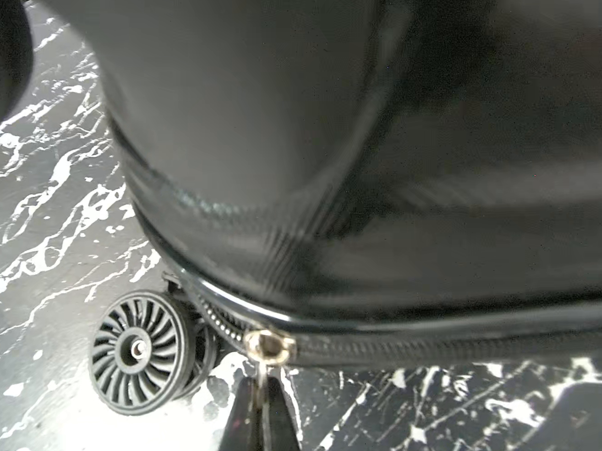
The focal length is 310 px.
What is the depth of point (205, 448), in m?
0.158
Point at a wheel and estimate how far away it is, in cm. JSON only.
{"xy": [143, 350], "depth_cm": 16.1}
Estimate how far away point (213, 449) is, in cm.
15.8
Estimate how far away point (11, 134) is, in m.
0.293
